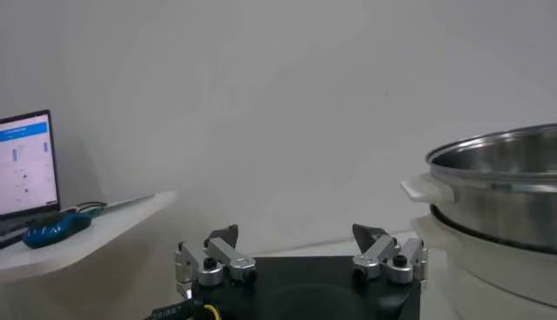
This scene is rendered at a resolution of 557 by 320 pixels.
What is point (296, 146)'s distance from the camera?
0.67 meters

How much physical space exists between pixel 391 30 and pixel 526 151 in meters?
0.35

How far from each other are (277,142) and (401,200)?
0.32 m

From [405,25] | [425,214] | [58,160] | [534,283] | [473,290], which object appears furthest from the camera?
[58,160]

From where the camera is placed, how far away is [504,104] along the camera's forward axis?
0.60 meters

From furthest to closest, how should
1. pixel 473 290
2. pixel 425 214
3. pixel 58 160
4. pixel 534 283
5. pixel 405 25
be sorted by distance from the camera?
pixel 58 160
pixel 425 214
pixel 405 25
pixel 473 290
pixel 534 283

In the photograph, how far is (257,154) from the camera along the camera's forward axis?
68.7 centimetres

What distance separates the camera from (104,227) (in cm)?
44.4

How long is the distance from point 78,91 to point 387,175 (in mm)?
790

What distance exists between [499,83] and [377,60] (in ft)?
0.85

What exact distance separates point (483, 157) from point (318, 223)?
37.5 centimetres

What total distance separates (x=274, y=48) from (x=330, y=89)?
156 millimetres

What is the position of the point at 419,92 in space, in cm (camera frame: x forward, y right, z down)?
(62.2, 30.1, -15.3)

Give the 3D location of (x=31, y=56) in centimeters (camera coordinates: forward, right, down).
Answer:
(72.0, -63.5, -26.9)

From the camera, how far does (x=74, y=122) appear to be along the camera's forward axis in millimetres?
732

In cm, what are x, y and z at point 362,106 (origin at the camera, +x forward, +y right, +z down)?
(64.1, 18.2, -12.6)

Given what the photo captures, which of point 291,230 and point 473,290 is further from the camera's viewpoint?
point 291,230

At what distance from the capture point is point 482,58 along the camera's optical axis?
1.953ft

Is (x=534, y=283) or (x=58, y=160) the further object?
(x=58, y=160)

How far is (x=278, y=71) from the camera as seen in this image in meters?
0.65

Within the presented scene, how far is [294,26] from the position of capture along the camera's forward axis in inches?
24.92

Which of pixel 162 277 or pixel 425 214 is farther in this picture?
pixel 162 277

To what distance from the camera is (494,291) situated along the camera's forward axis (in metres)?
0.30
